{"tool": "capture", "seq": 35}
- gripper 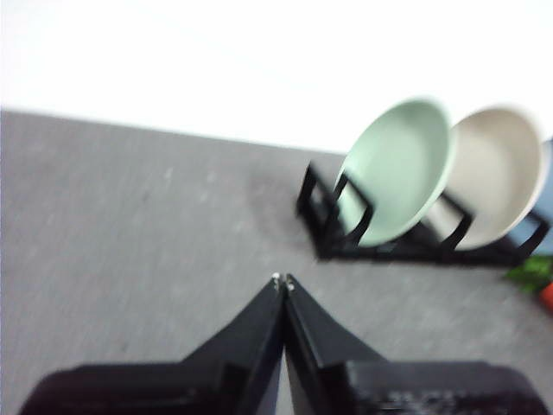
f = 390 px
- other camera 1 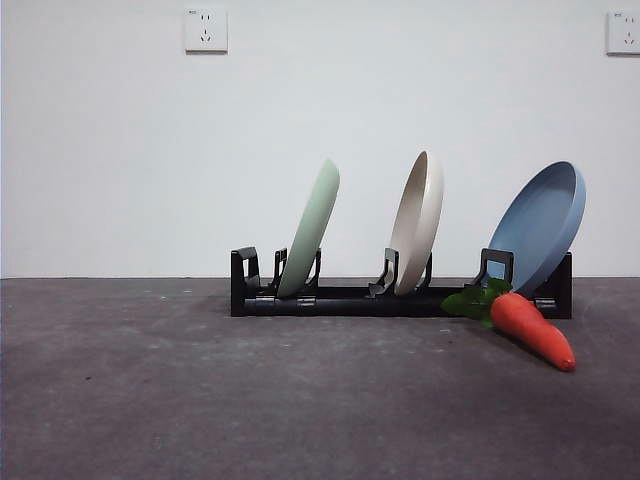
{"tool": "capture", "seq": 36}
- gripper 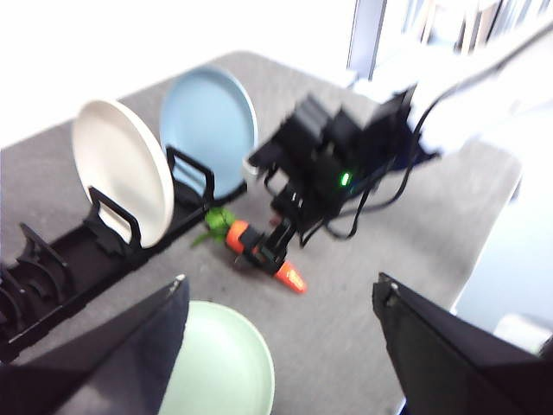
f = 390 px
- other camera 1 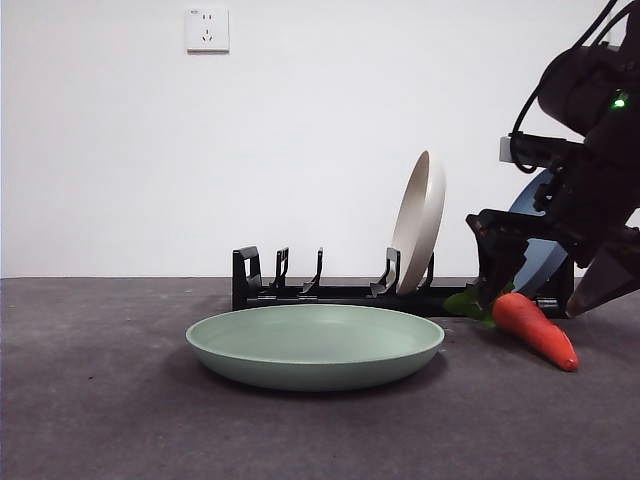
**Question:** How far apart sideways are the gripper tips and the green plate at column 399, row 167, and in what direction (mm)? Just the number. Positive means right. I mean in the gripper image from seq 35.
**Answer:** 158

